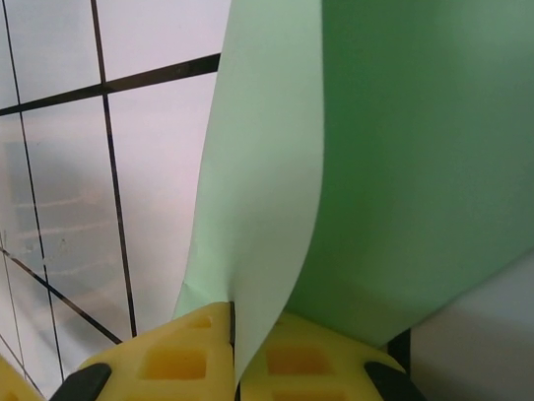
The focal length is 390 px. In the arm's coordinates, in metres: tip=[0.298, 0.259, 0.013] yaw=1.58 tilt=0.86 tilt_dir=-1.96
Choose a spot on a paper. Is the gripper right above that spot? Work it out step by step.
Paper: pixel (358, 135)
Spot straight below the gripper: (249, 317)
Offset right in the picture: about 0.030 m
Offset up in the picture: about 0.046 m
Picture right, in the arm's axes = (cos(yaw), sin(yaw)) = (cos(1.58), sin(1.58)) = (-0.009, 1.000)
Picture up, in the arm's axes = (-sin(yaw), cos(yaw)) = (-1.000, -0.009)
Move = offset right * picture right + offset up * picture up = 0.030 * (-0.009, 1.000) + 0.046 * (-1.000, -0.009) = (-0.046, 0.030) m
Goal = tip + move = (0.298, 0.259) + (-0.046, 0.030) = (0.252, 0.289) m
Length of the move = sqrt((-0.046)^2 + 0.030^2) = 0.055 m
Lined up (within 0.02 m)? 0.055 >= 0.02, so no
